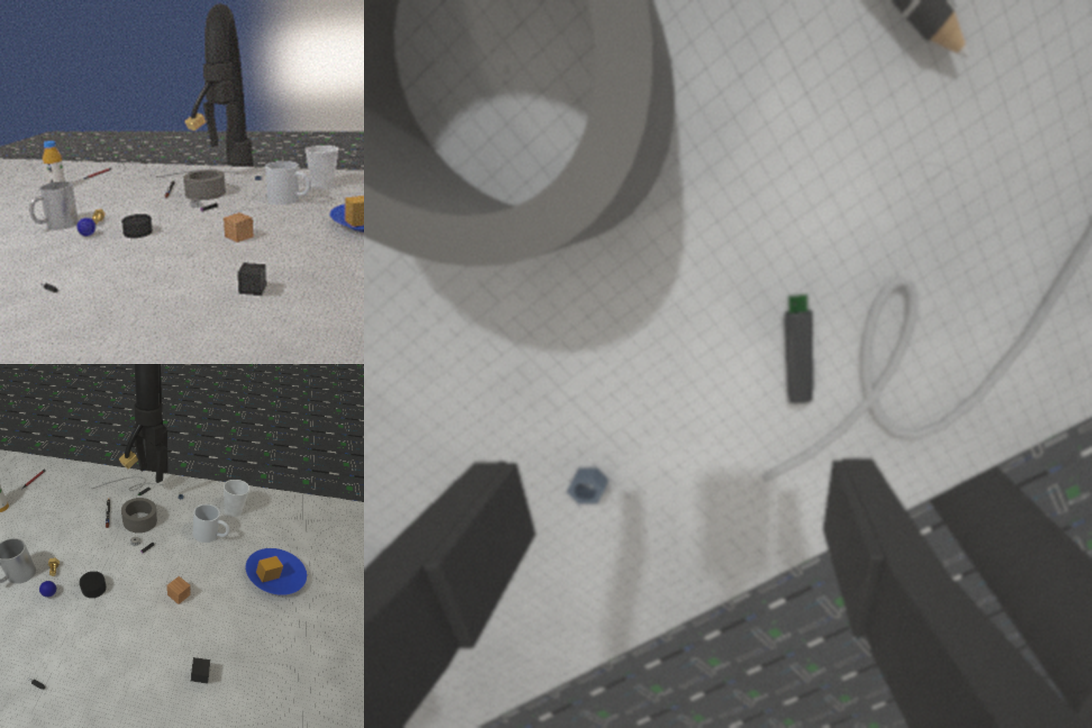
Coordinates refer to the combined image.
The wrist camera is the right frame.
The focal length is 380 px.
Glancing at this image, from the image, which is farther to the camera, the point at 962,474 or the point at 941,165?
the point at 962,474

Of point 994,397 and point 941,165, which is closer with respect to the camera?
point 941,165

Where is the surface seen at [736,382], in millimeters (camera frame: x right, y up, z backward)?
(5, -8, -175)

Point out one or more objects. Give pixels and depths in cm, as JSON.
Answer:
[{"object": "nut", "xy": [587, 492], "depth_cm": 19.5}, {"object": "plug", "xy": [799, 350], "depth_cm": 16.0}]

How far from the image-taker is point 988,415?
184 mm

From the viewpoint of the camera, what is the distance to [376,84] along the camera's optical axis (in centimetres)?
12.0

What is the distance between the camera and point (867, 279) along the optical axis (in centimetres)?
15.7

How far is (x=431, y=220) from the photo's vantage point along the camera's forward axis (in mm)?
102

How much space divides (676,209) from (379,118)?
9.0cm

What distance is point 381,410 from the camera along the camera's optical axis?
0.178m

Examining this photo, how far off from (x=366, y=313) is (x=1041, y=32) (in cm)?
26.8

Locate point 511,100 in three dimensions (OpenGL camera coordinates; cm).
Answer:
(-7.2, 8.8, -13.2)

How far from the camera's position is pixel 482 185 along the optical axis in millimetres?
142

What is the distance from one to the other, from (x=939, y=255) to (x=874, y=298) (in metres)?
0.030

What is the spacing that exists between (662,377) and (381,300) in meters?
0.114

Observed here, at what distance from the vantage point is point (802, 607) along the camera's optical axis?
1416 mm

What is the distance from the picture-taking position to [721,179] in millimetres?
141
